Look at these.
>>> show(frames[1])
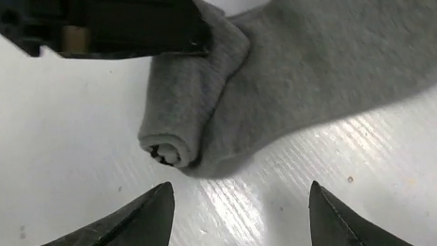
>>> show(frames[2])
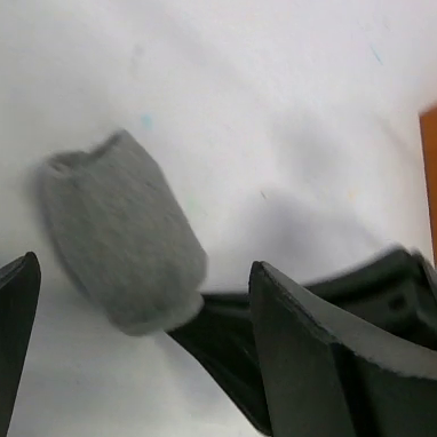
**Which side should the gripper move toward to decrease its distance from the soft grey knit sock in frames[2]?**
Left.

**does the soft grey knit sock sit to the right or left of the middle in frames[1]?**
Right.

